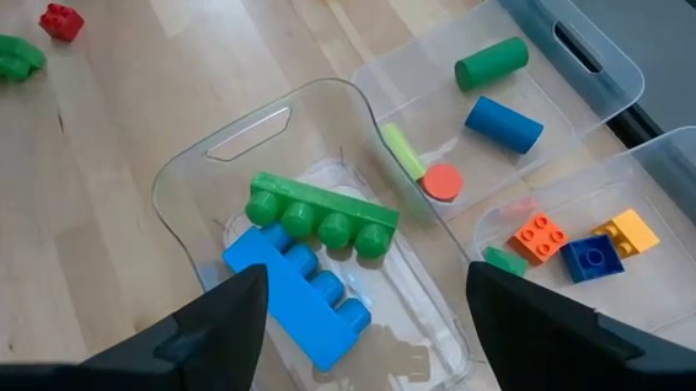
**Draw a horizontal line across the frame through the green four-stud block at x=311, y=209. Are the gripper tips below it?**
Yep.

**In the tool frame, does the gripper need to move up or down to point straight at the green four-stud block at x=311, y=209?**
Move down.

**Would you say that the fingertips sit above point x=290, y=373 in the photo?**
Yep.

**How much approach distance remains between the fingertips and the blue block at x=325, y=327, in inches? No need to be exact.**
Estimated 7 inches.

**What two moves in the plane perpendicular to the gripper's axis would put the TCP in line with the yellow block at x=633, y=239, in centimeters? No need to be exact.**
You'd move 23 centimeters to the right and 7 centimeters down.

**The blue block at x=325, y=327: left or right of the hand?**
Left, that's it.

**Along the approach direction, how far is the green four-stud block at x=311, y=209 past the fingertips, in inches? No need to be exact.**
I'd say 9 inches.

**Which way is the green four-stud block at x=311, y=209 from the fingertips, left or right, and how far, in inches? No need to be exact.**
Something like 1 inch to the left.

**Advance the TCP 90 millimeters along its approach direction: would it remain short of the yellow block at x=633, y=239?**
yep

